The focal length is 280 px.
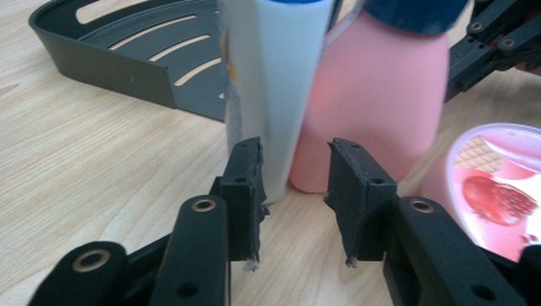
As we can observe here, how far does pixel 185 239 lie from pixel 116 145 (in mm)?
164

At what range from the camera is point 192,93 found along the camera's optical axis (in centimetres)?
22.7

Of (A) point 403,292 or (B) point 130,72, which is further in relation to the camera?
(B) point 130,72

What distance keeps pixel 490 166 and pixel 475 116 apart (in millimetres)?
153

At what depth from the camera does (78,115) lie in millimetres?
208

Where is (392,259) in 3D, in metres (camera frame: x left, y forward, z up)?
(-0.033, 0.073, -0.028)

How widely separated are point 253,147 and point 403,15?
76 millimetres

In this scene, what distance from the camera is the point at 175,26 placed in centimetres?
28.1

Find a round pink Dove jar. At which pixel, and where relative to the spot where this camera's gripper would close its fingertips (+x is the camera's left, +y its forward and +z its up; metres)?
[504,185], offset (-0.089, 0.003, -0.007)

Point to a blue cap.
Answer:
(414, 12)

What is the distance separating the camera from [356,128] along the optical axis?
13.5 centimetres

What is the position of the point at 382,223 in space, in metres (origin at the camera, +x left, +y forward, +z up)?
(-0.032, 0.077, -0.020)

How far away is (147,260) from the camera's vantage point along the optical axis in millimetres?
63

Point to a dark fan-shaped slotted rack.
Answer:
(128, 51)

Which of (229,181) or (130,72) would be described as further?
(130,72)

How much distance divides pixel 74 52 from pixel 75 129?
0.059m

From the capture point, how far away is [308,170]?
0.165m

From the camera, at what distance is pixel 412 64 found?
0.116 meters

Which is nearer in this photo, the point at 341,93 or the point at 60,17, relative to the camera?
the point at 341,93

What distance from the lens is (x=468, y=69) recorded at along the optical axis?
0.521ft
